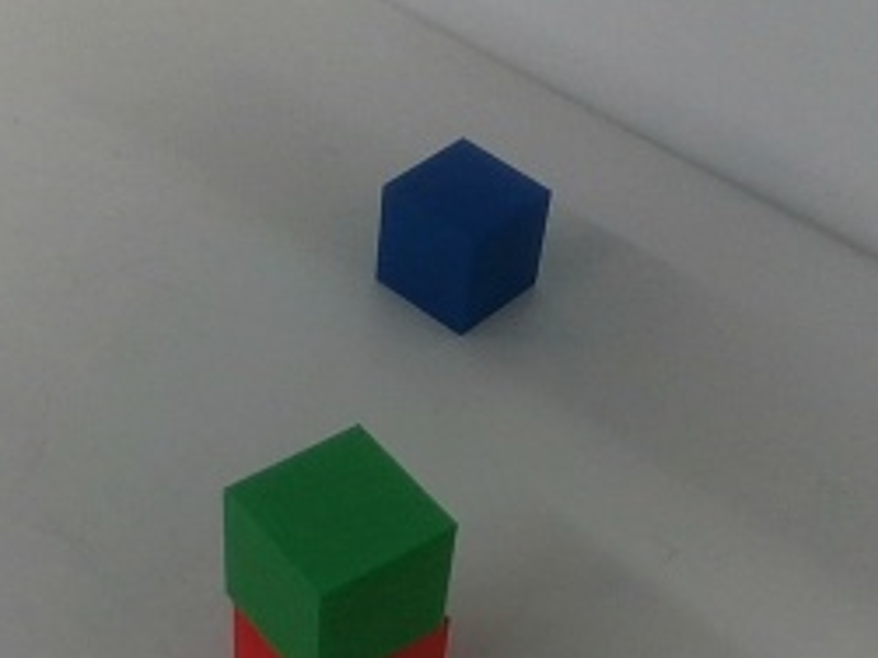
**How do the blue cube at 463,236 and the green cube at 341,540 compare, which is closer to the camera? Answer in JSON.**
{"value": "green cube"}

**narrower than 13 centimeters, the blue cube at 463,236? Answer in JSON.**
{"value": true}

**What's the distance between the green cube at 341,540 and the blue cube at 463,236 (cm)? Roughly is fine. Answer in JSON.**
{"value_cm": 22}

